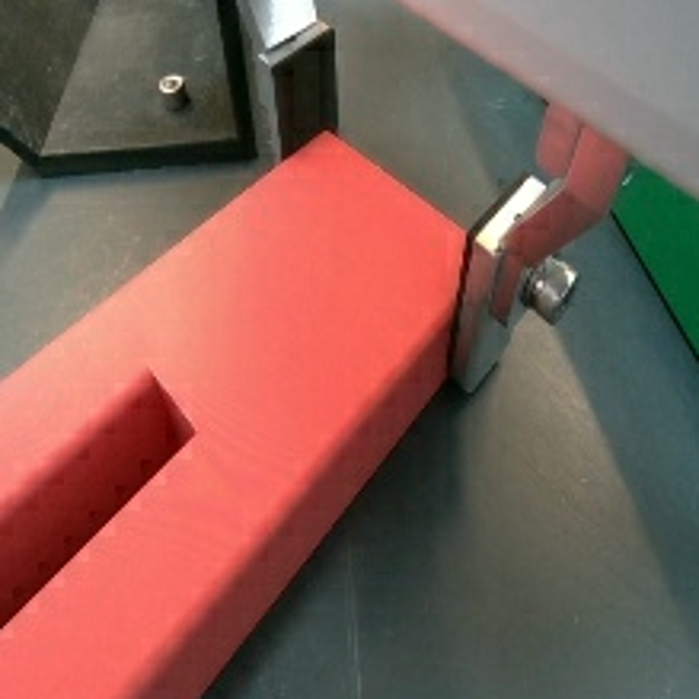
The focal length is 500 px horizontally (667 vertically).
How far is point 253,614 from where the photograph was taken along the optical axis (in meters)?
0.104

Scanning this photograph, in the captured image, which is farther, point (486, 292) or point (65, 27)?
point (65, 27)

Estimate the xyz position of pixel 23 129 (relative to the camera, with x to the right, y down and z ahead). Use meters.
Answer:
(-0.114, -0.058, 0.177)

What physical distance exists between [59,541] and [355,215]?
0.096 meters

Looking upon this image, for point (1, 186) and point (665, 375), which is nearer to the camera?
point (665, 375)

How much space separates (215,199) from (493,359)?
105 millimetres

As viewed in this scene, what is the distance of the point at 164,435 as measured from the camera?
0.123m

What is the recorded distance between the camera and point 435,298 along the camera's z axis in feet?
0.424

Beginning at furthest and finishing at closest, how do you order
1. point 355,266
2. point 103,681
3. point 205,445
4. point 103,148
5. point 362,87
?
point 362,87 > point 103,148 > point 355,266 > point 205,445 > point 103,681

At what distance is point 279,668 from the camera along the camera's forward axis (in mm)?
101

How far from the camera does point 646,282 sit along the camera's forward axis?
15.3 cm

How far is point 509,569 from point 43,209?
17.3cm

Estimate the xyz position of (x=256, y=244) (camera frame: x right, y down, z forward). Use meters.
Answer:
(-0.025, -0.022, 0.137)

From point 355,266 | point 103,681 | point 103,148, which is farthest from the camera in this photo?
point 103,148

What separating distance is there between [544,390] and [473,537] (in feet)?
0.129

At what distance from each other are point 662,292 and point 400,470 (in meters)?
0.093

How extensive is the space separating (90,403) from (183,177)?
0.303ft

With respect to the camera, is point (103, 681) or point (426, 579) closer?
point (103, 681)

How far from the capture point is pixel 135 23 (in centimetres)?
22.6

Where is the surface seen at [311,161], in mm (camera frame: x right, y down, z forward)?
(-12, -44, 155)

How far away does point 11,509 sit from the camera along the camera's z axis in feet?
0.323

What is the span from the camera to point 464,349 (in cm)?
13.0

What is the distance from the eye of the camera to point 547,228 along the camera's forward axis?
0.106 metres
